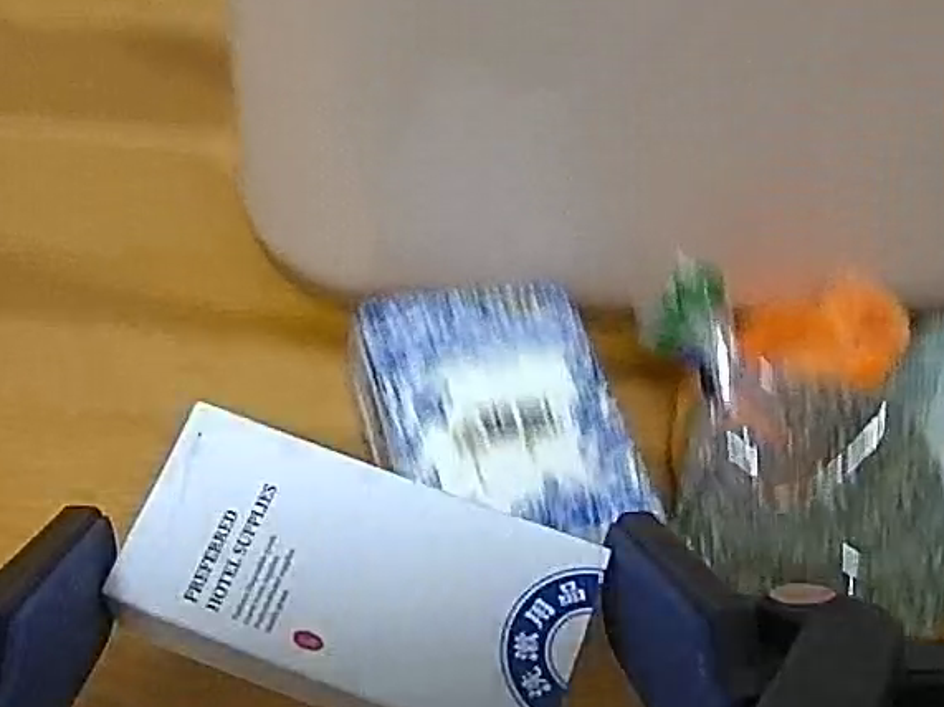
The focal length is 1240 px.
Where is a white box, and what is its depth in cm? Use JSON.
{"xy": [362, 588], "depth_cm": 13.1}
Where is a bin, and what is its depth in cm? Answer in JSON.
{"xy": [693, 56], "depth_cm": 21.0}
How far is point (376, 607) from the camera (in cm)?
12.9
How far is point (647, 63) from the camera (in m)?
0.213
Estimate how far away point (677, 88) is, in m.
0.215
